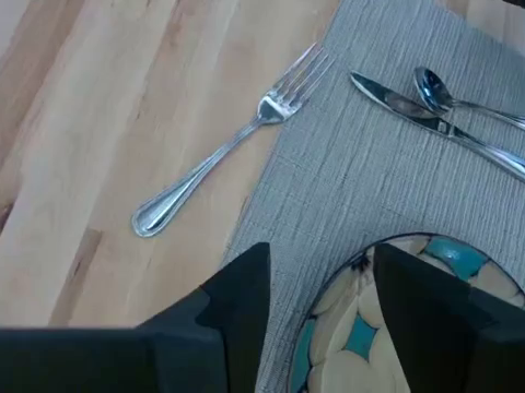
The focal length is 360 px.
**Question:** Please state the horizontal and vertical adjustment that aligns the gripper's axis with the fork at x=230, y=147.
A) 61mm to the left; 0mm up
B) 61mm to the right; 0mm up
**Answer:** A

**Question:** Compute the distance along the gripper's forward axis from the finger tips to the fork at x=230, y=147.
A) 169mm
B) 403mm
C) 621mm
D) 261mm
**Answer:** A

